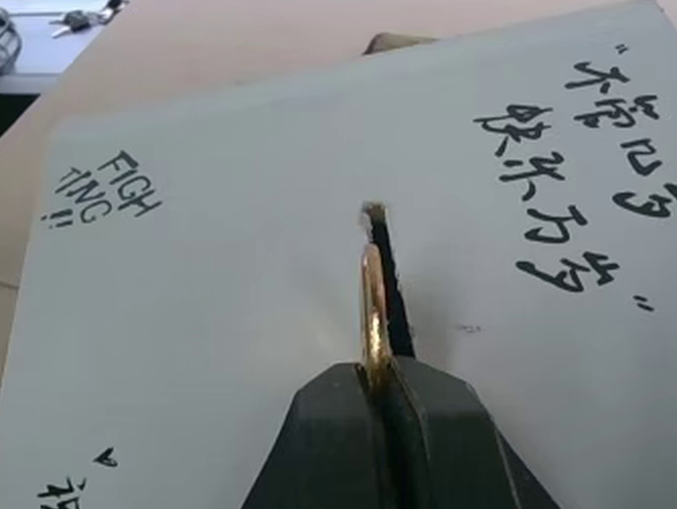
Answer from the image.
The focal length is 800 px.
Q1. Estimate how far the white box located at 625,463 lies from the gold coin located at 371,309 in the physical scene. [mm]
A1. Roughly 37 millimetres.

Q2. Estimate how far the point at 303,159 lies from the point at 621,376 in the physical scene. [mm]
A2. Roughly 67 millimetres.

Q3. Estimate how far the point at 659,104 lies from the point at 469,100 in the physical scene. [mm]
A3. Roughly 31 millimetres.

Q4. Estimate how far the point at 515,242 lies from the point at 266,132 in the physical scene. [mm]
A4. Roughly 54 millimetres.

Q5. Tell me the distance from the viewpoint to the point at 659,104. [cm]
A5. Approximately 13.7 centimetres.

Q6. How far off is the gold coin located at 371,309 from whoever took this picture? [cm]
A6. Somewhere near 10.8 centimetres.

